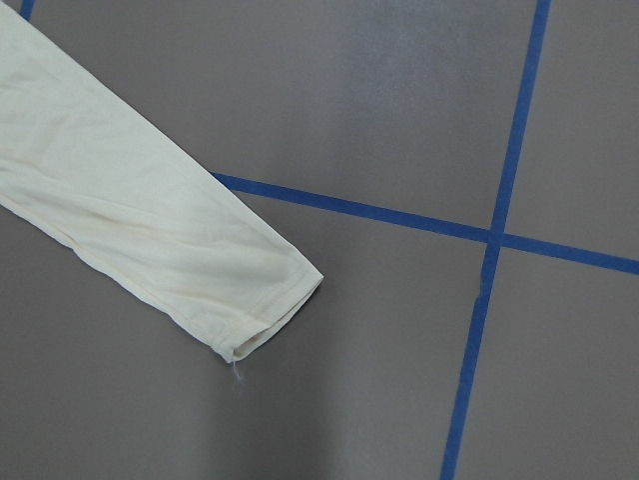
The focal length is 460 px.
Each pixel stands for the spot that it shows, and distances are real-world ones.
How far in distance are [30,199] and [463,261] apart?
336 mm

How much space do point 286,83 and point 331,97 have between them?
3.7 cm

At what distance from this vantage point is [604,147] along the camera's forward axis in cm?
34.0

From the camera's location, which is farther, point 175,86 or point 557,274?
point 175,86

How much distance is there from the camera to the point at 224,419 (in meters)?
0.345

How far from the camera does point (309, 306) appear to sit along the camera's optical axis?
347 mm

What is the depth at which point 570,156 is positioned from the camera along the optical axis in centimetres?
34.1

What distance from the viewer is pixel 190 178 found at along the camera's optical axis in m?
0.355

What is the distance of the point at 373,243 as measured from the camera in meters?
0.346

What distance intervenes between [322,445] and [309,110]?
25.1 centimetres

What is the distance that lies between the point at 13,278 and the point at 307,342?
23.5 centimetres

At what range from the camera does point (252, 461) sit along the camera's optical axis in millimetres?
342

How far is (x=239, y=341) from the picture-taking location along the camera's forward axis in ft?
1.097

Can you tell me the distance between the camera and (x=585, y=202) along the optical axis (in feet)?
1.111

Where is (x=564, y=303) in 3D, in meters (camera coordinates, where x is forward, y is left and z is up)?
(0.336, -0.178, -0.047)

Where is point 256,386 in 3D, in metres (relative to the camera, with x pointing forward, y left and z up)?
(0.345, 0.048, -0.111)

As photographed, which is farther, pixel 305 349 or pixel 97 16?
pixel 97 16

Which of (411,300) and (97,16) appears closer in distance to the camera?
(411,300)

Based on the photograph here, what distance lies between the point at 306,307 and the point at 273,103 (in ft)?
0.518

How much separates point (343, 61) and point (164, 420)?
0.304m

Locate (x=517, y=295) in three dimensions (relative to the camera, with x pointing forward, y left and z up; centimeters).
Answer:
(33.8, -14.4, -4.2)
